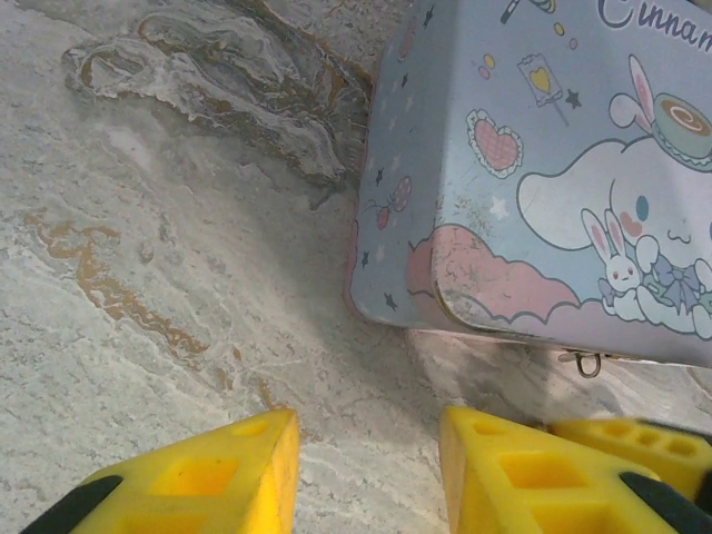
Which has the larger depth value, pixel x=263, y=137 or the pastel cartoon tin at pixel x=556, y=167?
pixel x=263, y=137

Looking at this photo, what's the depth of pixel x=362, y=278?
16 cm

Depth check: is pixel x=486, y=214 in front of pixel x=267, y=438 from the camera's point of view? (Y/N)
N

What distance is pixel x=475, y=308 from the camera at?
11 cm

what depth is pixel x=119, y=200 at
15 cm

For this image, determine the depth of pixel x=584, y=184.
13 cm

